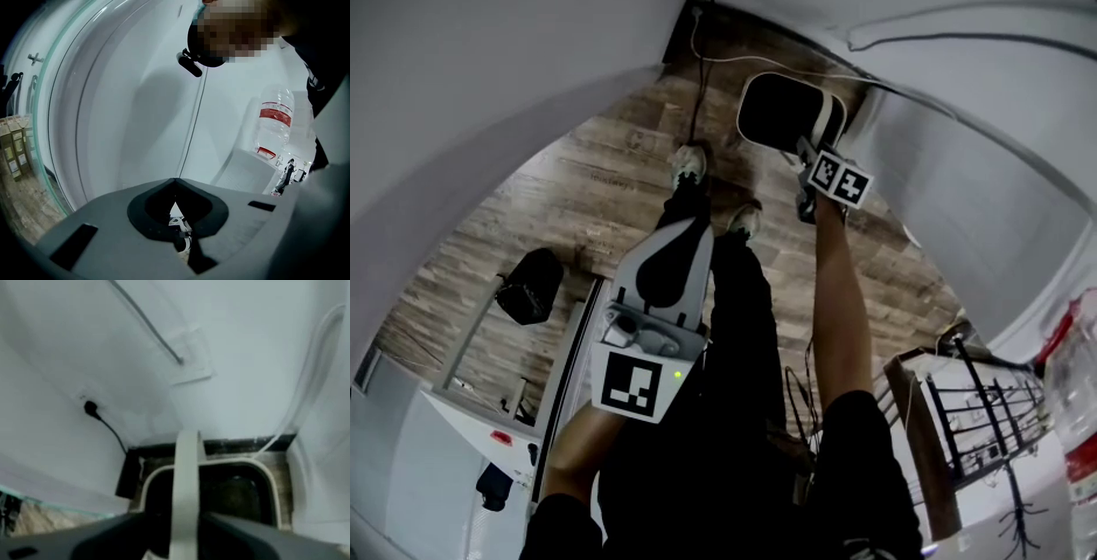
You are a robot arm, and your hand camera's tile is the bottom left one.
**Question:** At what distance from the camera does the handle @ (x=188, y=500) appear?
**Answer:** Roughly 8.5 cm

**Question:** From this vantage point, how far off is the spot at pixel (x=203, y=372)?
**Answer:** Roughly 24.8 cm

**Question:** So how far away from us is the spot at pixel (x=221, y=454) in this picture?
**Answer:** Roughly 44.9 cm

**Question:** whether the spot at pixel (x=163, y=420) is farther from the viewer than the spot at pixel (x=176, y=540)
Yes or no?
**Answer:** Yes

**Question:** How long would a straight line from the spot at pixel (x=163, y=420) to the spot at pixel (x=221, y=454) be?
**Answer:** Roughly 24.5 cm

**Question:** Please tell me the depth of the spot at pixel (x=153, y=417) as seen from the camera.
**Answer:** Roughly 34.9 cm

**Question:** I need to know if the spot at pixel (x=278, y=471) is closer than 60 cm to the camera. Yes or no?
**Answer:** Yes

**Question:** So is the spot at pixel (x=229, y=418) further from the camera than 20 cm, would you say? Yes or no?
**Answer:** Yes

